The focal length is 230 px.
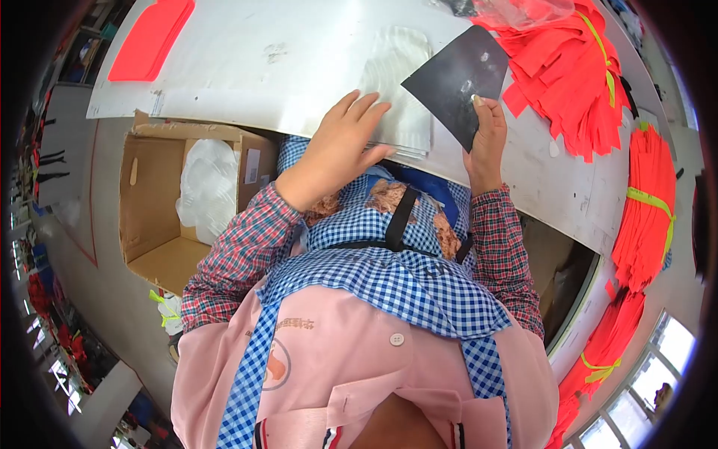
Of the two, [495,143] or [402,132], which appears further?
[402,132]

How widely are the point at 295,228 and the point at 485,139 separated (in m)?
0.319

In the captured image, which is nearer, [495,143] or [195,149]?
[495,143]

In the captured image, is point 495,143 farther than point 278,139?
No

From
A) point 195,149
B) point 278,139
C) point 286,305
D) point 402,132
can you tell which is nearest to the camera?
point 286,305

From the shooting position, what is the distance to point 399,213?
1.135 feet

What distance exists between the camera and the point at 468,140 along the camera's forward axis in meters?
0.294

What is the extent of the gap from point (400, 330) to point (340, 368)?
0.061 meters

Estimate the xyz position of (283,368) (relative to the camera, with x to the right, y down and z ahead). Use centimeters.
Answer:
(-5.5, 10.1, 13.7)

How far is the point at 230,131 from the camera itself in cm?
29.8

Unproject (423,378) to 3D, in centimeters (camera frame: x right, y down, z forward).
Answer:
(4.7, 11.0, 13.7)

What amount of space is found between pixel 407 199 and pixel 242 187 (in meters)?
0.279

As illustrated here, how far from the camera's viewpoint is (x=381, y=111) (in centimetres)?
26.4

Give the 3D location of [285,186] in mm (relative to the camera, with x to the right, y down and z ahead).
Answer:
(-87, -47, 255)

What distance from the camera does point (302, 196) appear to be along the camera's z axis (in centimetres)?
25.3

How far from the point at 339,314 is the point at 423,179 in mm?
384

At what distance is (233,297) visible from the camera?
255 mm

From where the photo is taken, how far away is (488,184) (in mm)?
299

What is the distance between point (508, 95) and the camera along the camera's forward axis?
1.199 feet

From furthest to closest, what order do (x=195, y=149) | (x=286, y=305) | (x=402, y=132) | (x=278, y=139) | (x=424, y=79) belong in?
1. (x=195, y=149)
2. (x=278, y=139)
3. (x=402, y=132)
4. (x=424, y=79)
5. (x=286, y=305)

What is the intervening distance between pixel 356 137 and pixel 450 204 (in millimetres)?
286

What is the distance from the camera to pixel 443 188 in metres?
0.467

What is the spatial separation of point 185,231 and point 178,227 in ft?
0.125
